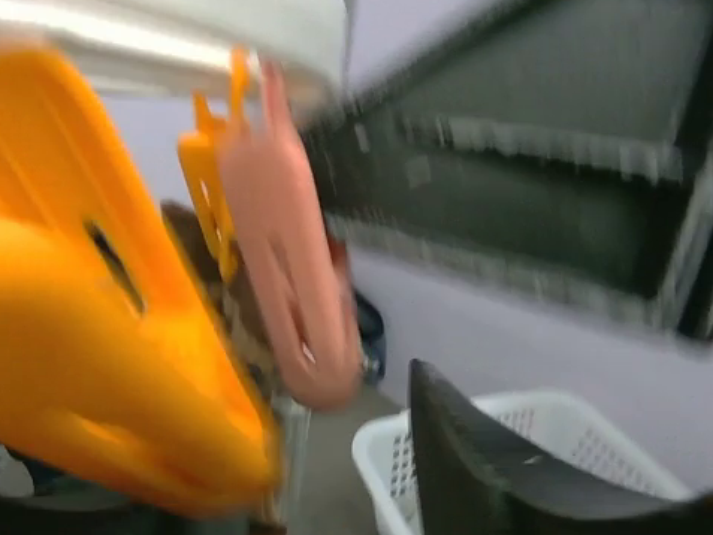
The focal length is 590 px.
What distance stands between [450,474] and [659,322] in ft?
0.131

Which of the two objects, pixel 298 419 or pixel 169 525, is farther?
pixel 298 419

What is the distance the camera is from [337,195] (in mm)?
112

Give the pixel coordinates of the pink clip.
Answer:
(292, 271)

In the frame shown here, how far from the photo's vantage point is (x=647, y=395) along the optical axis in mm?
543

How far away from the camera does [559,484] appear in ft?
0.236

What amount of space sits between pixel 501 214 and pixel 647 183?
2.3cm

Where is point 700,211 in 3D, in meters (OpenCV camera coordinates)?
(0.048, -0.008, 0.084)

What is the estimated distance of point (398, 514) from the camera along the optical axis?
431mm

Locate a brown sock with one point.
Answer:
[226, 301]

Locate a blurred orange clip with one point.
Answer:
(36, 316)

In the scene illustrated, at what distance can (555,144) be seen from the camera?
0.100 metres

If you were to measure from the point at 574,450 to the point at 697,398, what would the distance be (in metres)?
0.127

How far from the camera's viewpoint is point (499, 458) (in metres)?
0.085

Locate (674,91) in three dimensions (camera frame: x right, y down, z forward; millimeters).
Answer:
(49, -27, 94)

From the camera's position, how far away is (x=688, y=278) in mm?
84

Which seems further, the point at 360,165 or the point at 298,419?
the point at 298,419

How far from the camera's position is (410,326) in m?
0.736
